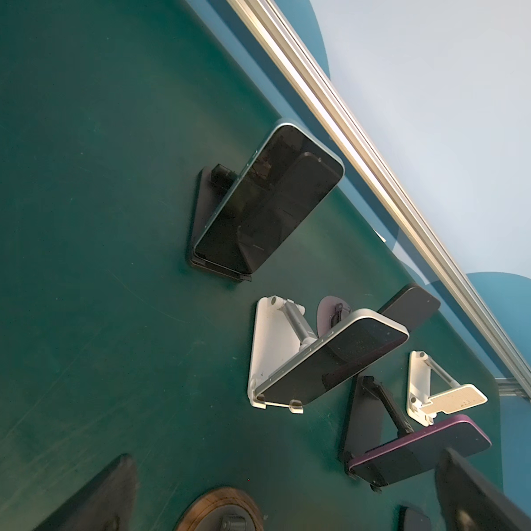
(1) How far must the end effector move forward until its tips are level with the blue-edged phone located at (267, 197)? Answer in a sentence.
Solution: Along where the gripper points, the separation between its tips and the blue-edged phone located at (267, 197) is 19.1 centimetres.
(2) How far left/right must the TCP travel to sit in line with the blue-edged phone located at (267, 197)? Answer in a sentence.
Solution: Measured left/right from the fingertips, the blue-edged phone located at (267, 197) sits 1.4 centimetres to the left.
(3) Homework: in the wrist camera image, how far above or below the gripper axis is the blue-edged phone located at (267, 197)? Answer in a sentence.
Solution: Relative to where the jaws point in the wrist view, the blue-edged phone located at (267, 197) is 4.3 centimetres up.
